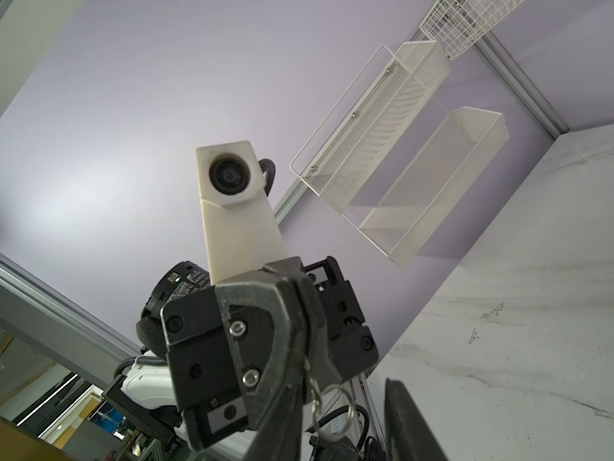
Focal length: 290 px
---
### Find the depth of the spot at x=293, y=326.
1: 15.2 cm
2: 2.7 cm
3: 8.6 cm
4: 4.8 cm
3

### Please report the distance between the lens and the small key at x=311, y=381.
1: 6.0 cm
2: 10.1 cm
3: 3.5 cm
2

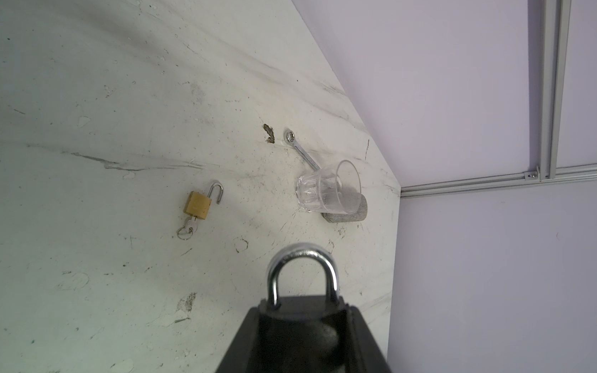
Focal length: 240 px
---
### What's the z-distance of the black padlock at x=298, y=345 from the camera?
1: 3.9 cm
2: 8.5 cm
2

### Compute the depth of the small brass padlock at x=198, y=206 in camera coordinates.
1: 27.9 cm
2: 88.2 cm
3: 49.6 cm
1

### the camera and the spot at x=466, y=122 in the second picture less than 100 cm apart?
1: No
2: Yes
2

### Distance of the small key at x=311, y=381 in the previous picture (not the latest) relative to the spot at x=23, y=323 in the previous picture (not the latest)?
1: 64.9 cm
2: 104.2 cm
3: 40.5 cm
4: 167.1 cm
2

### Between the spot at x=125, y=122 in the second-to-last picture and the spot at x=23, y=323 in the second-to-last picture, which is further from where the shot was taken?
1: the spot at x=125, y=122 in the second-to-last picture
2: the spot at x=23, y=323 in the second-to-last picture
2

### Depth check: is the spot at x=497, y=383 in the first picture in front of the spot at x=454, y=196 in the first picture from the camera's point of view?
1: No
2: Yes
2

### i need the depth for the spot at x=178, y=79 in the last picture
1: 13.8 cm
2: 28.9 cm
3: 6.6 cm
2

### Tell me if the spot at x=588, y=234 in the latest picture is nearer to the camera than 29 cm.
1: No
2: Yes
1

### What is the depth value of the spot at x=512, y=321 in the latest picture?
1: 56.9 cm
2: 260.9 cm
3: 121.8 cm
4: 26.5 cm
1

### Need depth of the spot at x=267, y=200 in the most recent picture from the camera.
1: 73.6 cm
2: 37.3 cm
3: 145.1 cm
2

